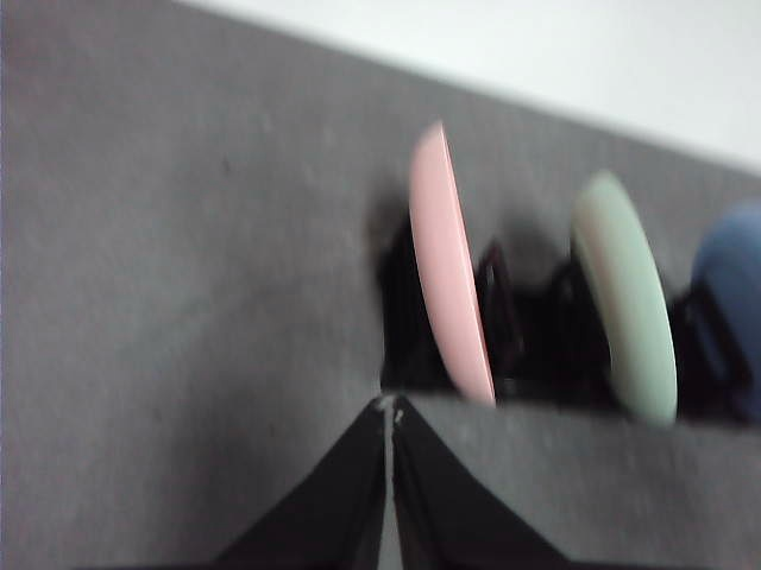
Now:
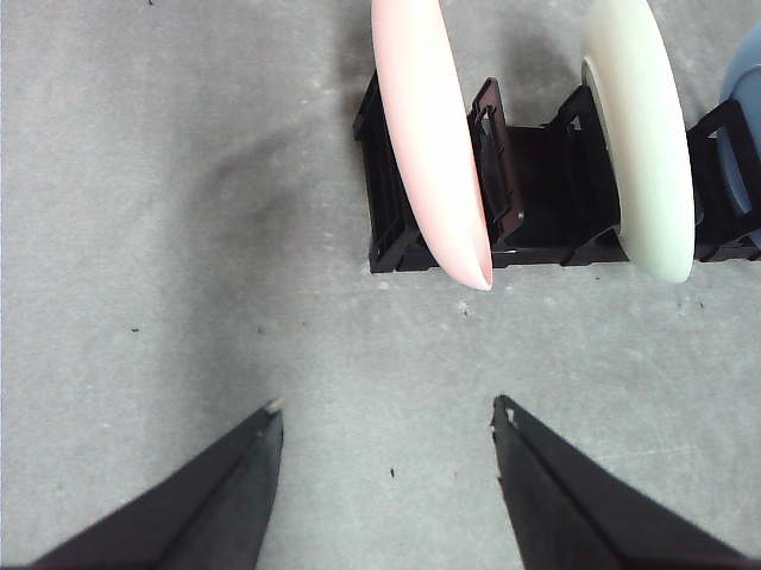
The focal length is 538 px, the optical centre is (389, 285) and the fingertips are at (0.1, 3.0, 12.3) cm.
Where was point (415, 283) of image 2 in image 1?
[421, 402]
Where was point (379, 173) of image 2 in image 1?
[397, 309]
